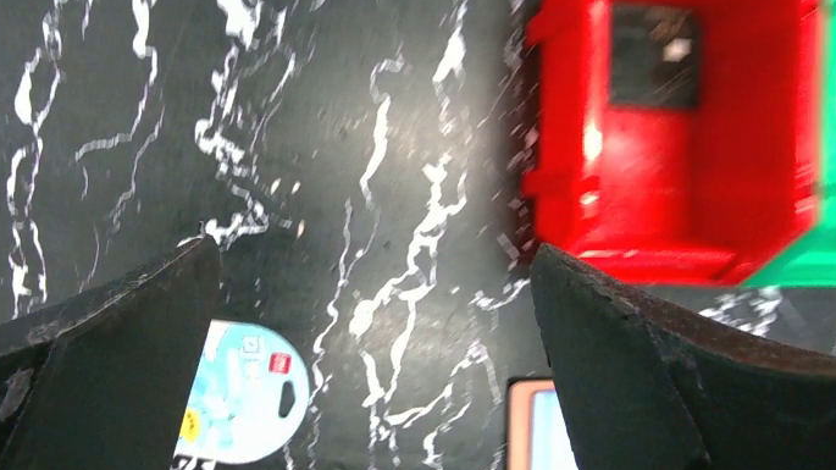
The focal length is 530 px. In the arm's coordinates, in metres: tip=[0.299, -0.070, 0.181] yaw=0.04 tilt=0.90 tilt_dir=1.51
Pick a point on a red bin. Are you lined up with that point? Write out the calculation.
Red bin: pixel (671, 191)
Going straight down, the gripper lands at: (342, 222)
Offset right in the picture ~ 0.204 m
Offset up in the picture ~ 0.018 m
Picture right, in the arm's axes = (cos(yaw), sin(yaw)) = (cos(0.04), sin(0.04)) = (0.999, 0.040)
Picture up, in the arm's axes = (-sin(yaw), cos(yaw)) = (-0.040, 0.999)
Move = offset right * picture right + offset up * picture up = 0.204 * (0.999, 0.040) + 0.018 * (-0.040, 0.999) = (0.203, 0.026) m
Goal = tip + move = (0.299, -0.070) + (0.203, 0.026) = (0.502, -0.044) m
Distance to move = sqrt(0.203**2 + 0.026**2) = 0.205 m
Lined up (within 0.02 m)? 0.205 >= 0.02, so no
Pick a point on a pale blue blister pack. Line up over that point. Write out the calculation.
Pale blue blister pack: pixel (250, 388)
Going straight down, the gripper lands at: (342, 222)
Offset right in the picture ~ -0.053 m
Offset up in the picture ~ -0.095 m
Picture right, in the arm's axes = (cos(yaw), sin(yaw)) = (cos(0.04), sin(0.04)) = (0.999, 0.040)
Picture up, in the arm's axes = (-sin(yaw), cos(yaw)) = (-0.040, 0.999)
Move = offset right * picture right + offset up * picture up = -0.053 * (0.999, 0.040) + (-0.095) * (-0.040, 0.999) = (-0.049, -0.097) m
Goal = tip + move = (0.299, -0.070) + (-0.049, -0.097) = (0.250, -0.167) m
Distance to move = sqrt((-0.049)**2 + (-0.097)**2) = 0.109 m
Lined up before the move (within 0.02 m)? 0.109 >= 0.02, so no
